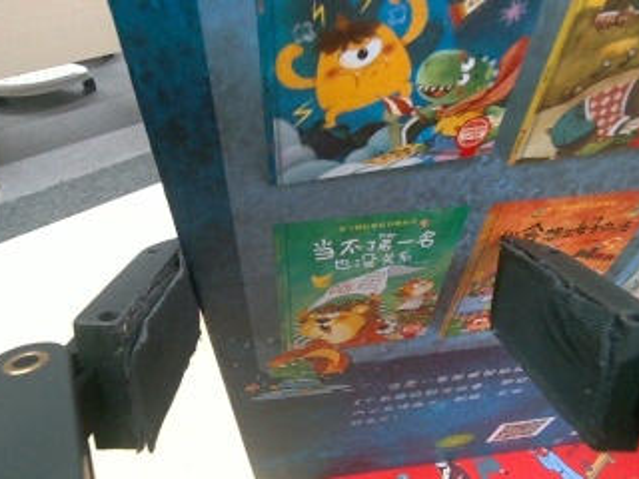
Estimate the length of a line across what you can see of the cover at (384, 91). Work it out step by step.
Actual size: about 3.9 cm
Endpoints: (268, 91), (510, 91)
Size in pixels = 510 - 268 = 242 px
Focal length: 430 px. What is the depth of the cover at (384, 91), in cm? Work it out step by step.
Depth = focal length * actual size / size in pixels = 430 * 3.9 / 242 = 6.9 cm
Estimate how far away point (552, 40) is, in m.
0.064
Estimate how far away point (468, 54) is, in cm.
6.4
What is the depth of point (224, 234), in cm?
8.1
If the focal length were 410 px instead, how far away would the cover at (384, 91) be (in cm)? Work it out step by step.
Depth = focal length * actual size / size in pixels = 410 * 3.9 / 242 = 6.6 cm
